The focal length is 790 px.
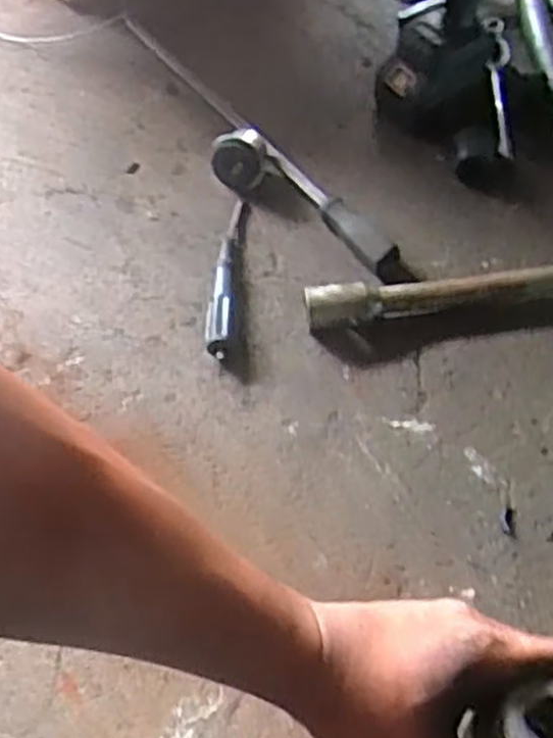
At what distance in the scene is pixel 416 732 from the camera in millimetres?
349

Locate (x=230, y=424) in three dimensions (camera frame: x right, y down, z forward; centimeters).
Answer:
(-4.0, 4.8, 68.3)

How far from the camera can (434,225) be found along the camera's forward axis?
80.3 cm

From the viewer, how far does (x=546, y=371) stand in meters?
0.700

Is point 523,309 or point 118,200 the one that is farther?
point 118,200

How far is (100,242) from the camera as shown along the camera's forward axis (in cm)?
80.6

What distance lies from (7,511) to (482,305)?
0.537 meters

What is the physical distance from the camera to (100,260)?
0.795 metres

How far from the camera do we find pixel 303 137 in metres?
0.911

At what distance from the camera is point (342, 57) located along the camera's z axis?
0.983 meters

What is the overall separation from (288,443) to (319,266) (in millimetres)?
202

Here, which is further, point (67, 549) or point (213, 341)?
point (213, 341)

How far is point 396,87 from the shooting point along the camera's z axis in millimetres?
884

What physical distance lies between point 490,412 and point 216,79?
591 mm

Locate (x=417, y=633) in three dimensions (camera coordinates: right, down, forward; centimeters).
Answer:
(6.8, 12.7, 37.1)

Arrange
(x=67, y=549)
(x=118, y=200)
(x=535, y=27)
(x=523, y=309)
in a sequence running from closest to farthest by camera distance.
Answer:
(x=67, y=549) < (x=523, y=309) < (x=118, y=200) < (x=535, y=27)

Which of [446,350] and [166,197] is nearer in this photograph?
[446,350]

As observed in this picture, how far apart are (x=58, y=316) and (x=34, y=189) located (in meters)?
0.177

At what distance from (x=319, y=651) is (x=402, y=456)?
329 mm

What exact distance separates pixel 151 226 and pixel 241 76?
307 mm

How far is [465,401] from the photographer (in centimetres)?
68.5

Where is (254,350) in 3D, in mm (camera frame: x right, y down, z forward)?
(-20, -16, 723)

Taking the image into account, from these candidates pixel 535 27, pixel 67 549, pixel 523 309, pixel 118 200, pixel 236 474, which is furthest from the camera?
pixel 535 27
